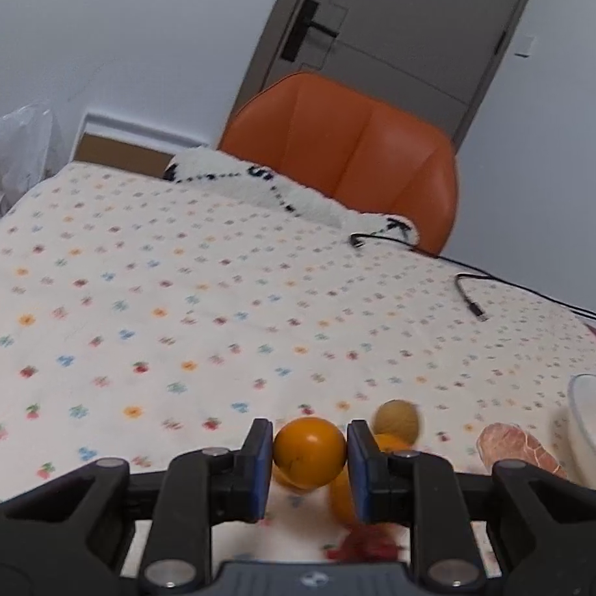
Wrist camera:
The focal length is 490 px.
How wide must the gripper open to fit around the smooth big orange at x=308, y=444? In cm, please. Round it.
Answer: 2cm
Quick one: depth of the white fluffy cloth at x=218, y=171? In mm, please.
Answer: 805mm
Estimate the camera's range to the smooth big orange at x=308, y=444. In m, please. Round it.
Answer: 0.14m
